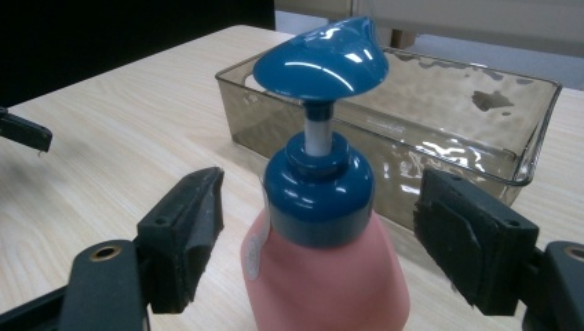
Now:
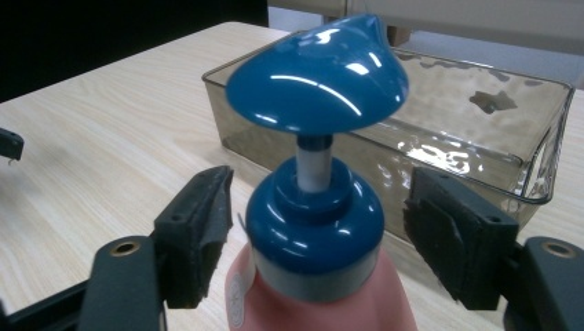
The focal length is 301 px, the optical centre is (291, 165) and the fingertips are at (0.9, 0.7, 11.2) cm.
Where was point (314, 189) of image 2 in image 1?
[318, 154]
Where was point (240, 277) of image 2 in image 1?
[256, 237]
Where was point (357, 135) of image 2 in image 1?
[359, 128]
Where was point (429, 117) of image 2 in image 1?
[428, 115]
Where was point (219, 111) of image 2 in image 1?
[231, 108]
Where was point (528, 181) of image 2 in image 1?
[517, 171]
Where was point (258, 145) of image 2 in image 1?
[267, 139]
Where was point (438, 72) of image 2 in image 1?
[436, 72]
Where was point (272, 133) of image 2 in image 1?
[280, 127]
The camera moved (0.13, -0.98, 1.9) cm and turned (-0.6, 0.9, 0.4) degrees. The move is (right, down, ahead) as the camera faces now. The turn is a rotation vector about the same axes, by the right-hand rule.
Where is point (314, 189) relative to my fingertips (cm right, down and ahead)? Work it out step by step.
In image 1: (318, 154)
Lens distortion: small
Corrected for the turn = (318, 154) rotated by (0.6, -0.9, -0.4) degrees = (313, 151)
Disparity in y = 151 − 189 = -38 px
Pixels from centre = 151 − 165 = -14 px
Depth = (focal length × move down − pixels from centre × move ahead) / disparity = (301 × (-0.98) − (-14) × 1.9) / (-38) = (-294.98 − (-26.6)) / (-38) = -268.38 / (-38) = 7.1 cm
Right of the camera = (x − centre x) × depth / focal length = (314 − 291) × 7.1 / 301 = 0.5 cm
Down from the camera = (y − centre y) × depth / focal length = (189 − 165) × 7.1 / 301 = 0.6 cm
From the fingertips = (right, down, depth) − fingertips = (0.5, 0.6, 7.1) − (0.9, 0.7, 11.2) = (-0.4, -0.1, -4.1) cm
Between the fingers? maybe
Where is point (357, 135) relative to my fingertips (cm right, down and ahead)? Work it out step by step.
In image 1: (359, 128)
Lens distortion: small
Corrected for the turn = (359, 128) rotated by (0.6, -0.9, -0.4) degrees = (354, 124)
Disparity in y = 124 − 135 = -11 px
Pixels from centre = 124 − 165 = -41 px
Depth = (focal length × move down − pixels from centre × move ahead) / disparity = (301 × (-0.98) − (-41) × 1.9) / (-11) = (-294.98 − (-77.9)) / (-11) = -217.08 / (-11) = 19.7 cm
Right of the camera = (x − centre x) × depth / focal length = (357 − 291) × 19.7 / 301 = 4.3 cm
Down from the camera = (y − centre y) × depth / focal length = (135 − 165) × 19.7 / 301 = -2.0 cm
From the fingertips = (right, down, depth) − fingertips = (4.3, -2.0, 19.7) − (0.9, 0.7, 11.2) = (3.4, -2.7, 8.5) cm
Between the fingers? no
